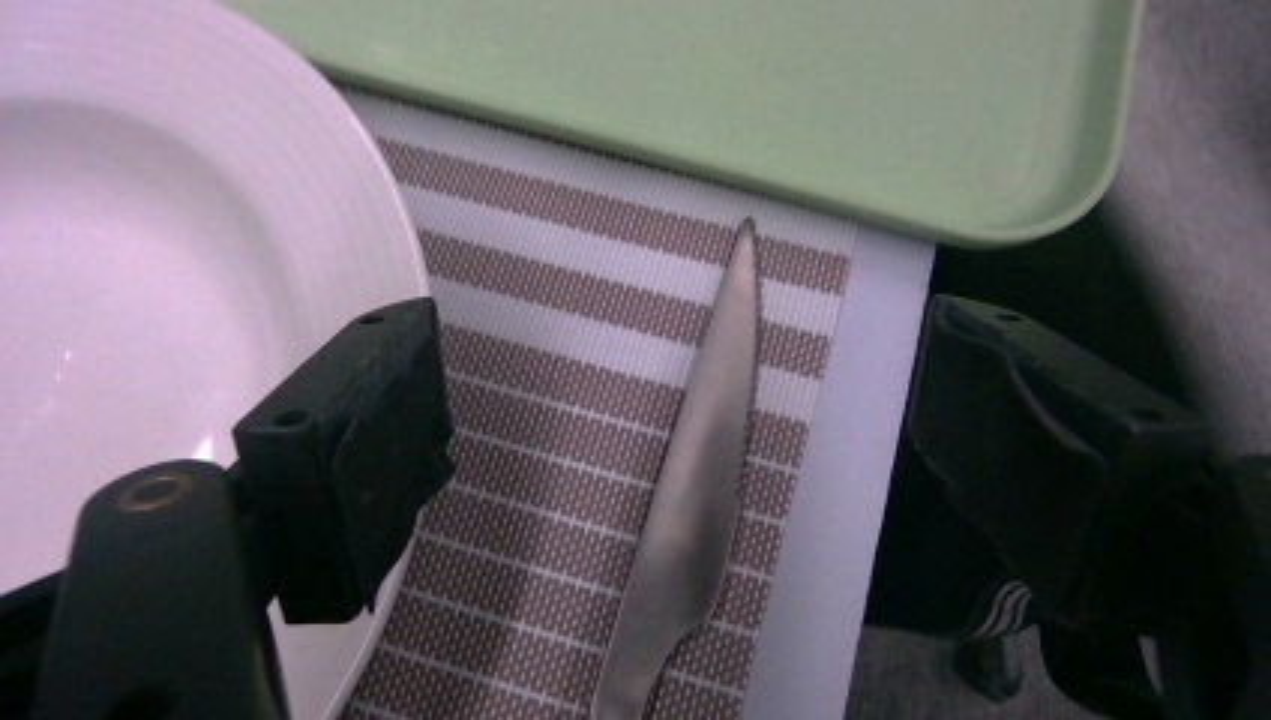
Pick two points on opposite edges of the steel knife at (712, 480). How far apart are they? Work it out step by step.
Real size ≈ 1.9 cm
Endpoints: (664, 467), (742, 489)
Size in pixels = √((742 - 664)² + (489 - 467)²) = 81 px
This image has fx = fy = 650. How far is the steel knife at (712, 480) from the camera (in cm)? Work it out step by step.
Distance = focal length × real size / size in pixels = 650 × 1.9 / 81 = 15.2 cm
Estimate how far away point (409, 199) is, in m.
0.175
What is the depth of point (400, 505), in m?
0.087
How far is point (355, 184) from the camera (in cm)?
14.1
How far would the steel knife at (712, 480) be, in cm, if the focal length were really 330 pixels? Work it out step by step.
Distance = focal length × real size / size in pixels = 330 × 1.9 / 81 = 7.7 cm
